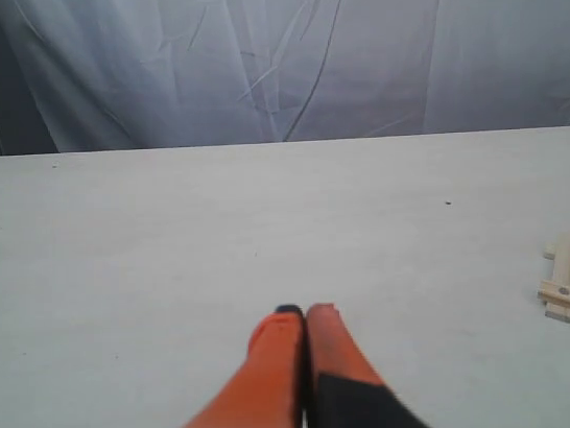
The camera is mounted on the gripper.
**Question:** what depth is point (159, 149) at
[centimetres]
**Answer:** ~69.2 cm

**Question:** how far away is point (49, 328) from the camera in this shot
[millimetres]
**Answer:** ~401 mm

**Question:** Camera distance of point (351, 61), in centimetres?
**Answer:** ~80.1 cm

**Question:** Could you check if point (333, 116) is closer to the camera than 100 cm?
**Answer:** Yes

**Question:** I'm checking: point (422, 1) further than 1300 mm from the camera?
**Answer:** No

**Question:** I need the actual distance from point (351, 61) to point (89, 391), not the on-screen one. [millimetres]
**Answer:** ~622 mm

